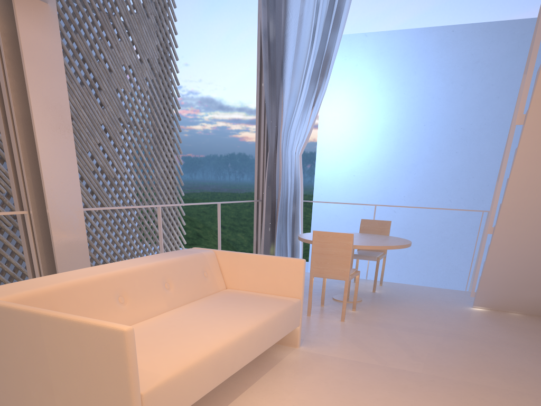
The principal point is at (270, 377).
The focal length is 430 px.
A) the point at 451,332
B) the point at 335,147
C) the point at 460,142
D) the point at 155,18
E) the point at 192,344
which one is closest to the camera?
the point at 192,344

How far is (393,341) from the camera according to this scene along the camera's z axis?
187 centimetres

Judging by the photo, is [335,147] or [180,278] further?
[335,147]

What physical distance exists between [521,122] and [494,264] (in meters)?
0.74

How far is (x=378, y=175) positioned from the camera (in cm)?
831

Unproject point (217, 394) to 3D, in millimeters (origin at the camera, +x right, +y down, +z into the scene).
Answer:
(-165, 50, 1352)

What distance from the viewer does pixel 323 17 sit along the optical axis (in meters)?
2.51

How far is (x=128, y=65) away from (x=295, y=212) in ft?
8.12

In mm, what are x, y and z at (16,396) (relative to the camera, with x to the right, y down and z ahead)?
(-600, 43, 1025)

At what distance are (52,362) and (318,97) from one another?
100 inches

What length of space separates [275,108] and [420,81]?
253 inches

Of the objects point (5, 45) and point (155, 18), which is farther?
point (155, 18)

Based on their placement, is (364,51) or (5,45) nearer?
(5,45)

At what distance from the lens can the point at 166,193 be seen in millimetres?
4919

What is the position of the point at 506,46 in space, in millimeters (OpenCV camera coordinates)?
(3743, -5248, 6883)

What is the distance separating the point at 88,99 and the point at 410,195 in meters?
6.32

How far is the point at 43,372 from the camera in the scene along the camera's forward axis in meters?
0.95

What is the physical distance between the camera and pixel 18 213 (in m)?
1.45

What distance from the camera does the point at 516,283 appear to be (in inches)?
83.6

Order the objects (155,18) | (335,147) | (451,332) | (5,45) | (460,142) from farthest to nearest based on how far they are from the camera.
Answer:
(335,147), (460,142), (155,18), (451,332), (5,45)

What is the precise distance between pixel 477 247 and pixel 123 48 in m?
6.66

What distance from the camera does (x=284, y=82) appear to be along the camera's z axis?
274 centimetres

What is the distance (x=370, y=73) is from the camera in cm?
777
